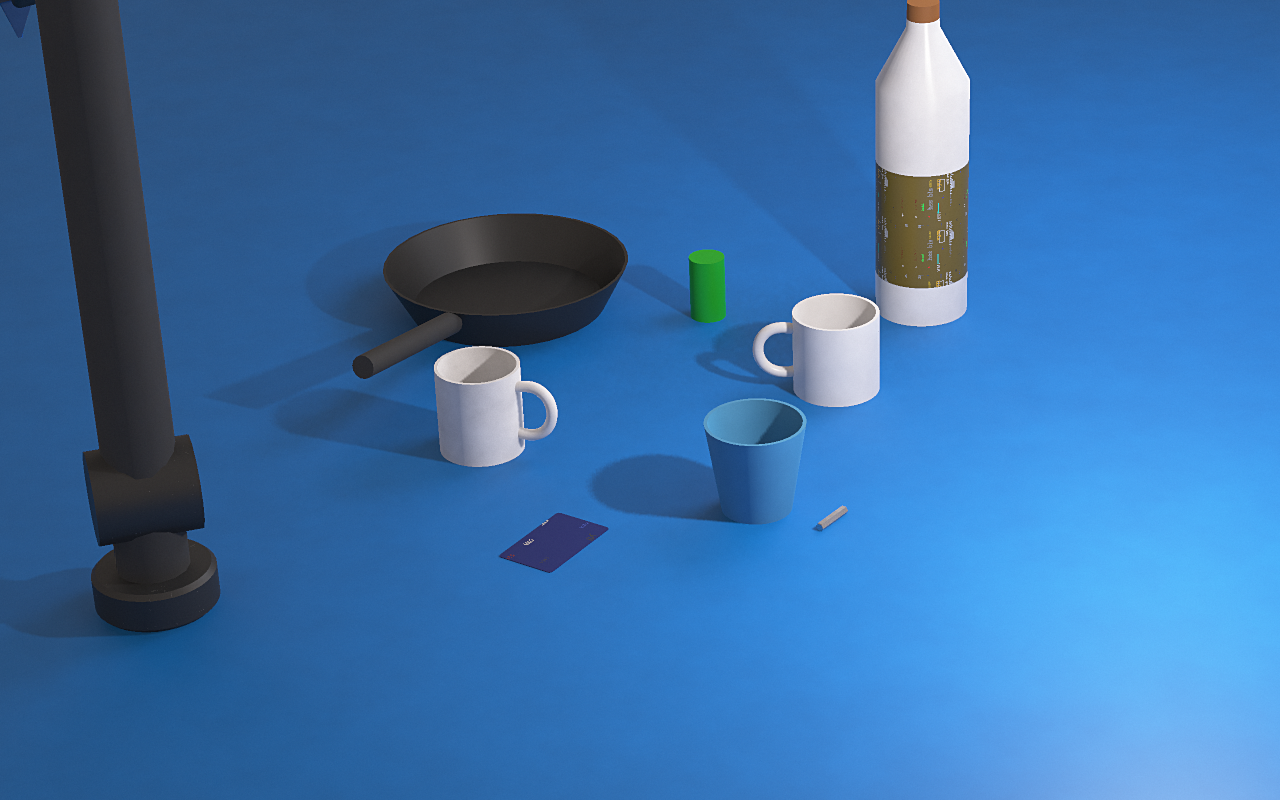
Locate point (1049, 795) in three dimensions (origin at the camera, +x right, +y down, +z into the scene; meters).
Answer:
(0.294, 0.284, 2.083)

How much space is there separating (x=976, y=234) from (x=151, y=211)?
0.876m

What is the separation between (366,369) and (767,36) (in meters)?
1.073

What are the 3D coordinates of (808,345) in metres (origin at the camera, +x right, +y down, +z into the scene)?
(0.152, -0.049, 2.617)

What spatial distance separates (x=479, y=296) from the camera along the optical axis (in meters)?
2.865

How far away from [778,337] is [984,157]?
19.28 inches

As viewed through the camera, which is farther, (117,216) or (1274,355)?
(1274,355)

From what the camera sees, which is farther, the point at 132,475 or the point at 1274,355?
the point at 1274,355

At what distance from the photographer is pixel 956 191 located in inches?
107.25

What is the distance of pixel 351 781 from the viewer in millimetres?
2133

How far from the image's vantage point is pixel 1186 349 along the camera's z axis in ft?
8.891

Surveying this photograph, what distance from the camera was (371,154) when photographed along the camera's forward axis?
3217mm

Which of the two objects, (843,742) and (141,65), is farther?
(141,65)

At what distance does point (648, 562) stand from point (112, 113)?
580 mm

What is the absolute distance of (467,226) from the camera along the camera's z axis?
2932mm

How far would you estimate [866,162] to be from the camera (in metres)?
3.142

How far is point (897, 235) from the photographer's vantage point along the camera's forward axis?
274.2cm
